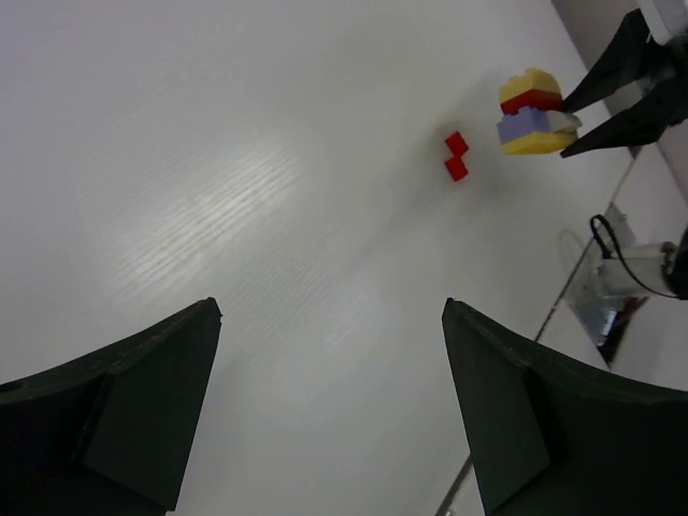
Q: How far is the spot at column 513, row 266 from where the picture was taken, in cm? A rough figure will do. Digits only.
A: 48
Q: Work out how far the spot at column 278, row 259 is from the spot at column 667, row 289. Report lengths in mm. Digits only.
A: 464
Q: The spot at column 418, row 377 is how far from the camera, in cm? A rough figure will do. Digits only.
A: 38
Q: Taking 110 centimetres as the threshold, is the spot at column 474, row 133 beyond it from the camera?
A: no
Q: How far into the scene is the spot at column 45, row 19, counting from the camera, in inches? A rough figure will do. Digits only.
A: 11
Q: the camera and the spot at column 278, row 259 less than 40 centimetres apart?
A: yes
